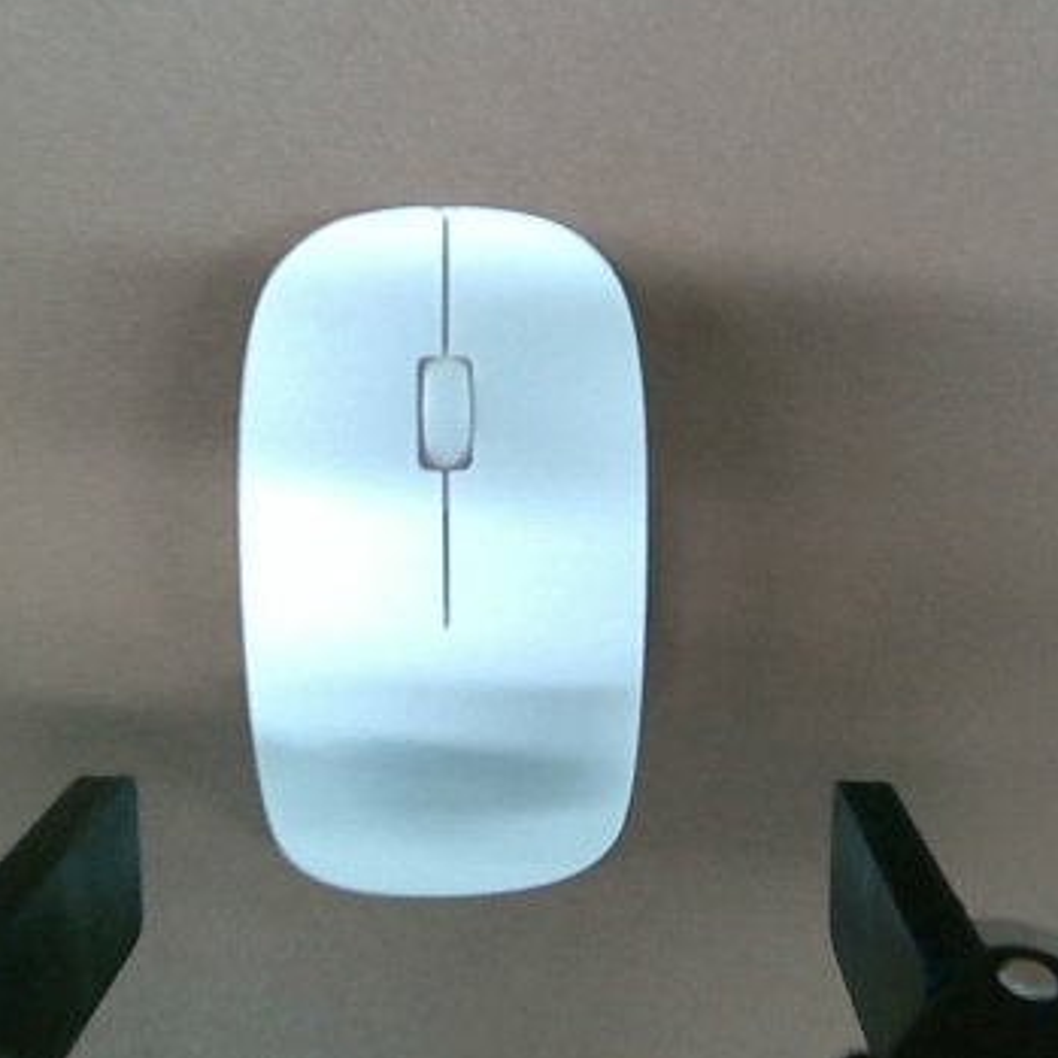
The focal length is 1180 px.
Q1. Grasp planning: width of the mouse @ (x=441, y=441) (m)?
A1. approximately 0.059 m

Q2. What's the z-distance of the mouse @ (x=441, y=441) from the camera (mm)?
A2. approximately 166 mm

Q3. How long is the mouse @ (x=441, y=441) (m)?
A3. approximately 0.110 m

